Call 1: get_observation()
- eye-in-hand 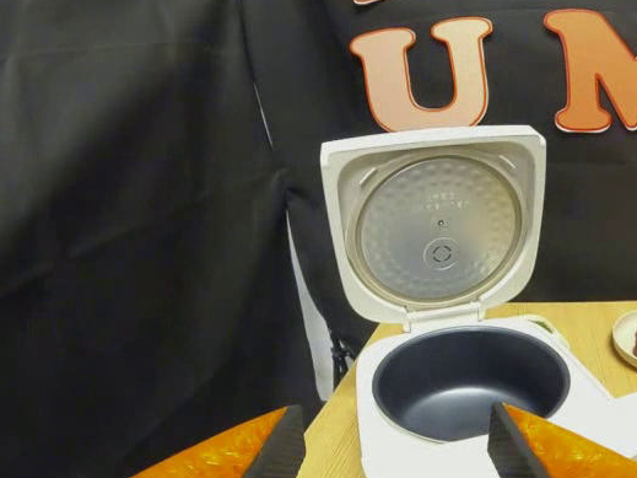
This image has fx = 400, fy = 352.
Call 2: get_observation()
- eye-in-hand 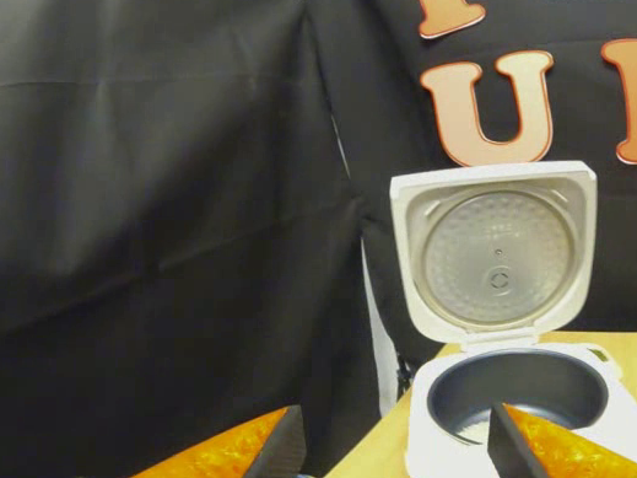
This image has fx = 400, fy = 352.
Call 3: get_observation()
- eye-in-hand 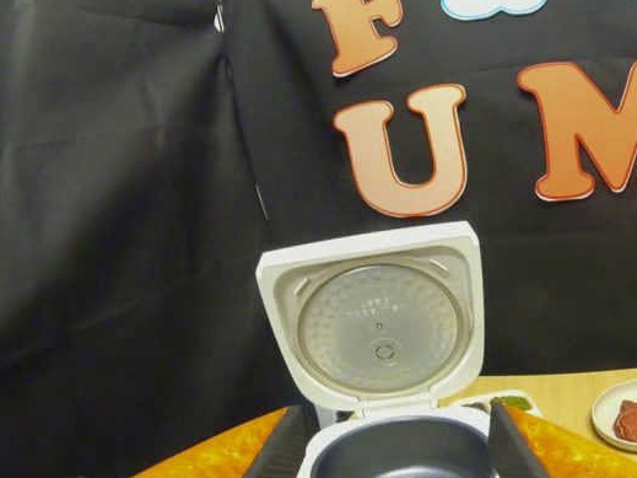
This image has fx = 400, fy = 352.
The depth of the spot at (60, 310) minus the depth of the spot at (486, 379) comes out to -12.2 cm.
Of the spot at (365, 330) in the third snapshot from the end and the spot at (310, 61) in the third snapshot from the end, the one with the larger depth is the spot at (365, 330) in the third snapshot from the end.
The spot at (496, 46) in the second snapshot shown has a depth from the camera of 74.2 cm.
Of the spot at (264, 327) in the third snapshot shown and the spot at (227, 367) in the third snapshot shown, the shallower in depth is the spot at (227, 367) in the third snapshot shown.
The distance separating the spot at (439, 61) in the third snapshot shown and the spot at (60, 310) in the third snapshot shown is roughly 94.2 cm.
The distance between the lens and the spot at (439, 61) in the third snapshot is 74.6 cm.
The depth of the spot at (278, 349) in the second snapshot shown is 91.4 cm.
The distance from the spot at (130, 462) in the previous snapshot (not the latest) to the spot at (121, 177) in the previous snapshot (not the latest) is 59.7 cm.
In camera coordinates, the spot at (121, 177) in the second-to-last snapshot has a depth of 61.8 cm.
